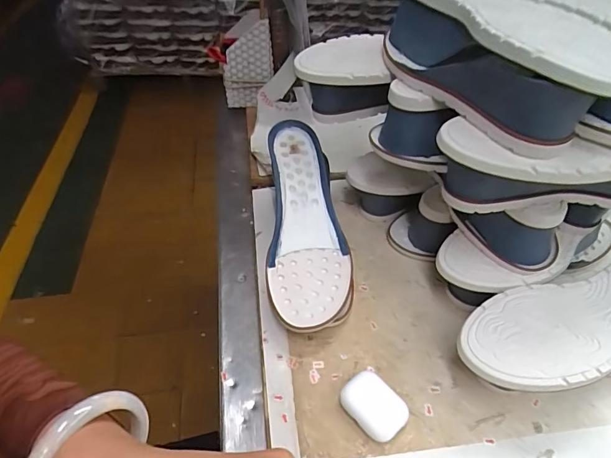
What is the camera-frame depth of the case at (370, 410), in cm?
37.4
